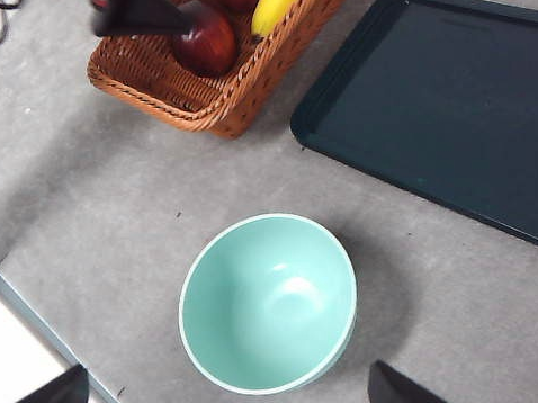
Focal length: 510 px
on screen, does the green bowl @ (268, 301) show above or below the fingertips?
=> above
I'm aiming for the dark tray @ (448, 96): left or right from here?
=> right
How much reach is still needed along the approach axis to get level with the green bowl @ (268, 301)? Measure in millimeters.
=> 232 millimeters
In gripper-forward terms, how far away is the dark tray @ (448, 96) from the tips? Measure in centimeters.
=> 28.8 centimeters
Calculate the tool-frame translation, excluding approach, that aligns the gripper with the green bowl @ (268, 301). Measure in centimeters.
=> 2.9 centimeters to the right / 9.3 centimeters down
